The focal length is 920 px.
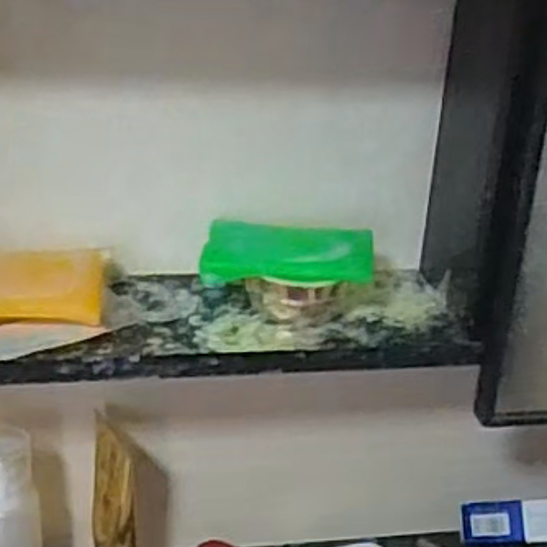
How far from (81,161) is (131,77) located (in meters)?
0.063

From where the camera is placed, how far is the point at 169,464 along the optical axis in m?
0.691

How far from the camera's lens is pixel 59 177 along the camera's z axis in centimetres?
59.0

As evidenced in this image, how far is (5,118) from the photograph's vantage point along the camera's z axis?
57.1 cm

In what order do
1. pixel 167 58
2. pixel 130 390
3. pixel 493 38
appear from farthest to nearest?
pixel 130 390, pixel 167 58, pixel 493 38

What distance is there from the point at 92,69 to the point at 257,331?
191 mm

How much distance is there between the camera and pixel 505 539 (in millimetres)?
698

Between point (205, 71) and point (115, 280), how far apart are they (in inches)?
5.83

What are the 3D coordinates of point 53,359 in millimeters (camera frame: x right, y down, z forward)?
(-123, 48, 518)

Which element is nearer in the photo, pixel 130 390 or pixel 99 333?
pixel 99 333

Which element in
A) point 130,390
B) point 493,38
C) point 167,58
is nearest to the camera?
point 493,38

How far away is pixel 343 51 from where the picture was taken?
1.889ft

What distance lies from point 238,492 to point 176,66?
0.330m

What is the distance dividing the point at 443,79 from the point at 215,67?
14.7cm

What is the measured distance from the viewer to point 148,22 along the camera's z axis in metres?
0.562

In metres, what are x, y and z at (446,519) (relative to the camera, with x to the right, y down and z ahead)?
(0.136, 0.194, 0.727)

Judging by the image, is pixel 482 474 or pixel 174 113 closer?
pixel 174 113

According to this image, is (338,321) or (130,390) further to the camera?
(130,390)

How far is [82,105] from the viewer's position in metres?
0.577

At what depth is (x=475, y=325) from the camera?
0.563 meters

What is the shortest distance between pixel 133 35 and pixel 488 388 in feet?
1.004

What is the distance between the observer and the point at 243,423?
70.4cm

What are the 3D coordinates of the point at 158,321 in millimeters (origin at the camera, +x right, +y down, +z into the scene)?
(-70, 29, 560)
